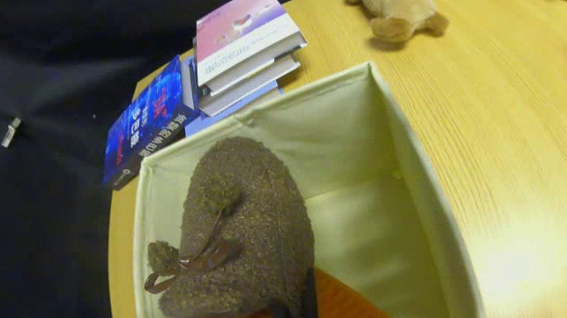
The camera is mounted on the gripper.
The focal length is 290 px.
Work out how far the brown slipper located at [242, 230] is from the camera's viewpoint. In centimeters, please. A rough figure will do.
13
I wonder if the tan plush toy located at [393, 1] is further away from the camera than the pale wooden table located at [518, 121]. (yes/no)
Yes
Check the photo: how much farther is point [66, 199] than point [491, 197], in centimeters? A rough figure will do.
46
Point [272, 79] is how far from the camera, in centimeters? A rough figure will do.
39
Figure out the depth difference between point [491, 284] and the closer point [363, 79]
In centimeters, please. A rough figure will do.
3
